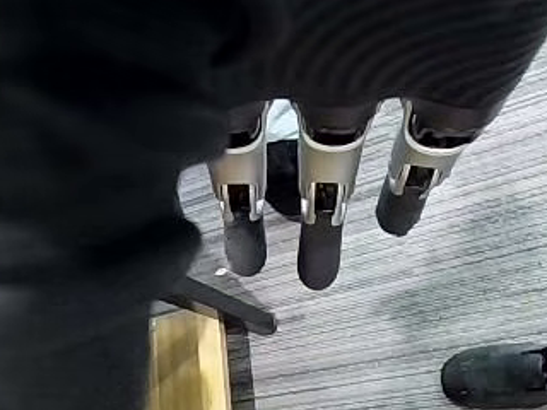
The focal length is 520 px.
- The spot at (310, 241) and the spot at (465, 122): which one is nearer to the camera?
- The spot at (465, 122).
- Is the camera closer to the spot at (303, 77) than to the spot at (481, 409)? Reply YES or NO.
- YES.
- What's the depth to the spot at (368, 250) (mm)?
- Around 617 millimeters.
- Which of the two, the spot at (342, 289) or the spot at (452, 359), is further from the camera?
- The spot at (342, 289).
